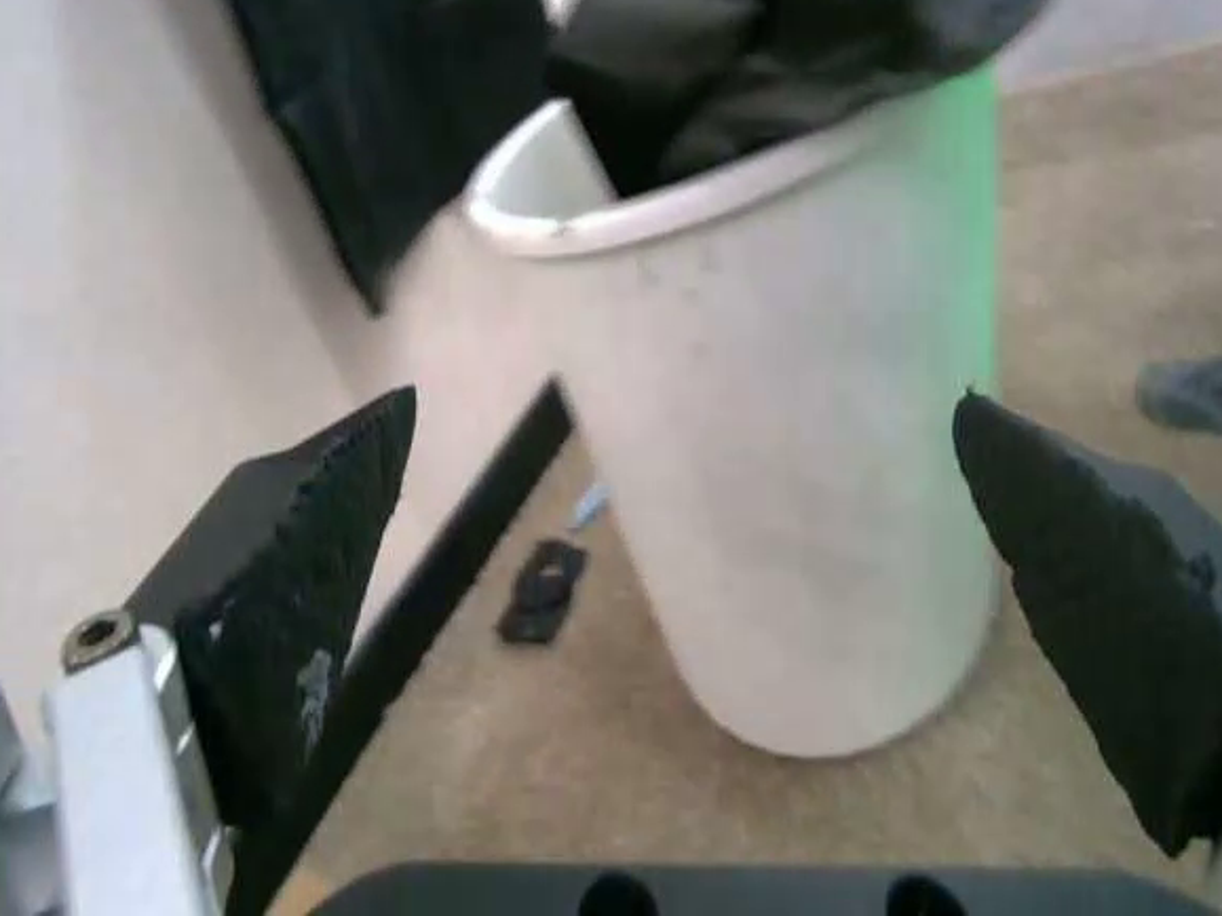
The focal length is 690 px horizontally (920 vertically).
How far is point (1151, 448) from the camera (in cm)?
43.3
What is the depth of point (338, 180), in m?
0.45
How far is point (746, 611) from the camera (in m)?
0.34
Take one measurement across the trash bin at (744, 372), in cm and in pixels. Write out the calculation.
Actual size ≈ 25.6 cm
Edges: (730, 166), (771, 749)
Apparent size = sqrt((771 - 730)^2 + (749 - 166)^2) = 584 px
